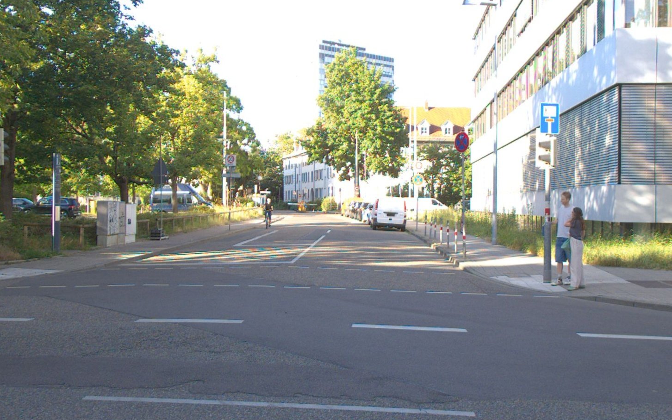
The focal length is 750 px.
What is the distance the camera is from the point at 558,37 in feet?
112

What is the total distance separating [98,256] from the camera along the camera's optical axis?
2212 cm

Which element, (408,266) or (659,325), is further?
(408,266)

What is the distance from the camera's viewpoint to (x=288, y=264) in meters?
18.8

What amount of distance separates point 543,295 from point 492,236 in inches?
651

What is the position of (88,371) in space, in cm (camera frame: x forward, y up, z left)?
(690, -143, 229)

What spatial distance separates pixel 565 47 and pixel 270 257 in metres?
18.2

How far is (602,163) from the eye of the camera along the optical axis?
86.6 ft

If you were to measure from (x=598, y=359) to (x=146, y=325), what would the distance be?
5.44 m

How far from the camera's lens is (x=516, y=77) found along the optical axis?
4588 centimetres

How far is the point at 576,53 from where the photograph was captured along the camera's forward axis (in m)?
30.3

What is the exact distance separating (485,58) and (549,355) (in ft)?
180

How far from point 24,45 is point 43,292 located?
9.60 metres

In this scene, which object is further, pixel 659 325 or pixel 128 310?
pixel 128 310

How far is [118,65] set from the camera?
24873 millimetres

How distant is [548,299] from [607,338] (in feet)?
13.3

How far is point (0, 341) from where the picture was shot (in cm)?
851

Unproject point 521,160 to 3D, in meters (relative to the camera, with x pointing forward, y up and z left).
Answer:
(43.18, 2.73, -10.70)

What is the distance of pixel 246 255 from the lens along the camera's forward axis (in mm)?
22434

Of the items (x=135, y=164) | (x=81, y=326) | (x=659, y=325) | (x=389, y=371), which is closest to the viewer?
(x=389, y=371)

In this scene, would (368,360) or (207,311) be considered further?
(207,311)

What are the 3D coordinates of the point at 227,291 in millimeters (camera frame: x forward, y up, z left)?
(13318, -1390, 1949)

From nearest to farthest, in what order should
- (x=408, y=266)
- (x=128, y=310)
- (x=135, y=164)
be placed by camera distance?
(x=128, y=310)
(x=408, y=266)
(x=135, y=164)
